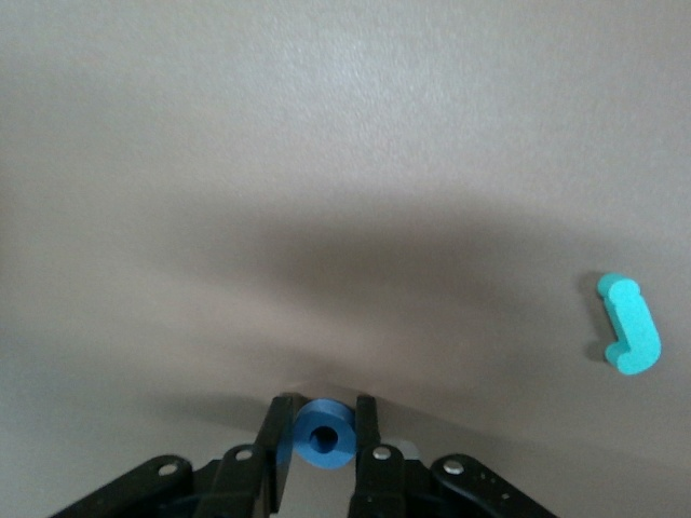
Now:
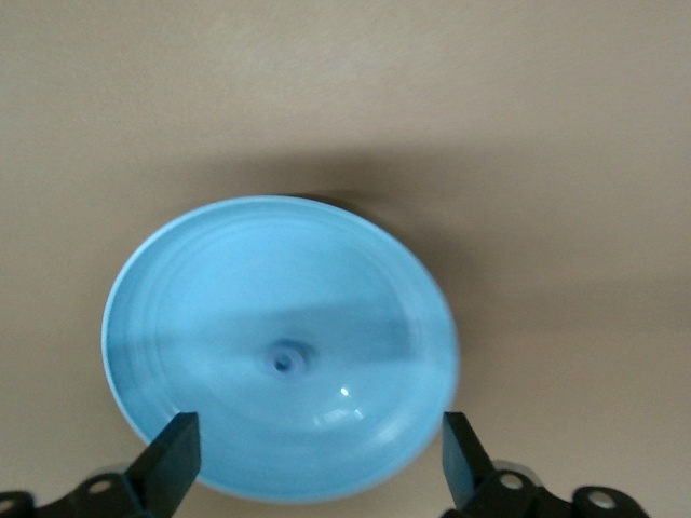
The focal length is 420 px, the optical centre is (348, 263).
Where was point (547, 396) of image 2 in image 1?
[68, 417]
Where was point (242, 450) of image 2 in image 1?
out of view
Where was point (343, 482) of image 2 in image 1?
out of view
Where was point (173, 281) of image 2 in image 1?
out of view
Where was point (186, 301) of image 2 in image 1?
out of view
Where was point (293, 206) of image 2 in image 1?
out of view
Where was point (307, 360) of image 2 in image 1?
out of view
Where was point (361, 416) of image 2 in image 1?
out of view
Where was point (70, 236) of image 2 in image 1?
out of view
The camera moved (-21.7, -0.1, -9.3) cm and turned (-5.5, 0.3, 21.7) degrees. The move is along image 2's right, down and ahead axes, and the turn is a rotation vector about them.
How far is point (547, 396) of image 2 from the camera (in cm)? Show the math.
In image 1: (68, 417)
Lens distortion: small
Without the rotation = (68, 417) rotated by (5.5, -0.3, -21.7) degrees = (143, 462)
Disparity in x = 143 - 547 = -404 px
Pixels from centre = 143 - 348 = -205 px
Depth = (focal length * move right - pixels from centre * move ahead) / disparity = (420 * (-21.7) - (-205) * (-9.3)) / (-404) = (-9114 - 1906.5) / (-404) = -11020.5 / (-404) = 27.3 cm
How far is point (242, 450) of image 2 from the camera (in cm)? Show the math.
In image 1: out of view, so can't triangulate
Estimated depth ~ 26.7 cm
